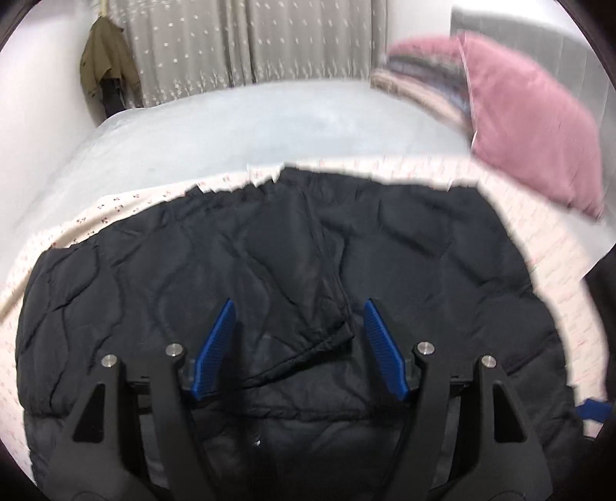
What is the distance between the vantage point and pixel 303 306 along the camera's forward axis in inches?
5.54

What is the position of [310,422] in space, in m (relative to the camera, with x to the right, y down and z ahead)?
(0.007, 0.105, 0.109)

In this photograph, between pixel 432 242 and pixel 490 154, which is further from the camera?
pixel 490 154

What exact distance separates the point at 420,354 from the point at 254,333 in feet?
0.347

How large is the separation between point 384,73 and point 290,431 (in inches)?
48.49

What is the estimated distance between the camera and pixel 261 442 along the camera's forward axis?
0.099 m

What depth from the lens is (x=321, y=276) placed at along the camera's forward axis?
150 millimetres

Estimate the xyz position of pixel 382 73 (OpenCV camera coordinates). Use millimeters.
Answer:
(392, -797, 851)

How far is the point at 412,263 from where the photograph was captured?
174 millimetres

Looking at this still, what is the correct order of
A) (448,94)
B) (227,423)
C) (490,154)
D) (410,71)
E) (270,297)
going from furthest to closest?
(410,71) → (448,94) → (490,154) → (270,297) → (227,423)

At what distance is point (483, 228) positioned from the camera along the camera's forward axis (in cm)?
20.4

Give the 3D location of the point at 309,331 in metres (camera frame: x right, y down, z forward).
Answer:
(0.006, 0.052, 0.133)

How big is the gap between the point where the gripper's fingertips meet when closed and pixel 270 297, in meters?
0.034

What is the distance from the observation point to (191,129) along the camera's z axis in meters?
0.542

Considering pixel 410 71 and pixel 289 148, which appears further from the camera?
pixel 410 71

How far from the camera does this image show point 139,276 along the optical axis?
184mm

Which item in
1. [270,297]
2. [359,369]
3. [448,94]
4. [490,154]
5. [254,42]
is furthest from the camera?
[254,42]

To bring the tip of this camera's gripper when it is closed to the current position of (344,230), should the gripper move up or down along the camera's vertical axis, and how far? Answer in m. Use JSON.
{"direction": "up", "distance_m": 0.045}

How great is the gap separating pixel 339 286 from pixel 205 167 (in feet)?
1.108

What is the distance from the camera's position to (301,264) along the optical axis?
15.7 cm

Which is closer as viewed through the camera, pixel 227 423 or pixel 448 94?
pixel 227 423

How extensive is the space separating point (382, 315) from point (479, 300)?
12.4cm

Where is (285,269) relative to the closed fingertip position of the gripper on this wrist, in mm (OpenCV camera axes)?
(-9, -17, 30)

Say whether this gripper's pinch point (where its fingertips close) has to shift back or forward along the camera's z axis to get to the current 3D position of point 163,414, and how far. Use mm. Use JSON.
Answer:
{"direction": "back", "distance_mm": 87}

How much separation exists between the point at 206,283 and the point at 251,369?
0.261ft

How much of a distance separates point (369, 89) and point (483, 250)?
95.9cm

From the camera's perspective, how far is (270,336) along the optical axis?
0.141 metres
